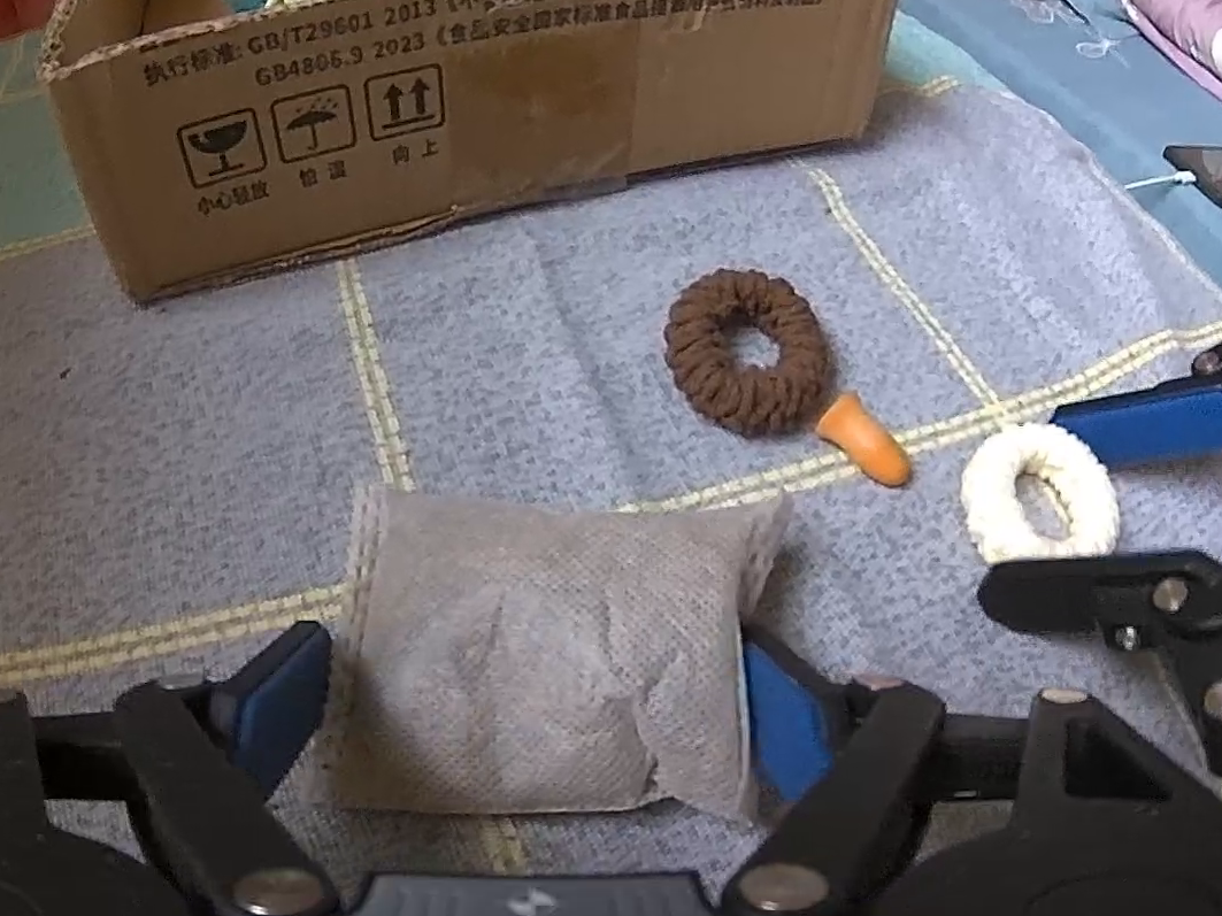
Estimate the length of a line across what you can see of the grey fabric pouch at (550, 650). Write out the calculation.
True size ≈ 5.4 cm
Edge pixels: (545, 814), (556, 509)
Size in the image = sqrt((556 - 545)^2 + (814 - 509)^2) = 305 px
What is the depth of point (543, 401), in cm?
20.3
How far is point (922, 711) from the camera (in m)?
0.089
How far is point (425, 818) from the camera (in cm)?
13.6
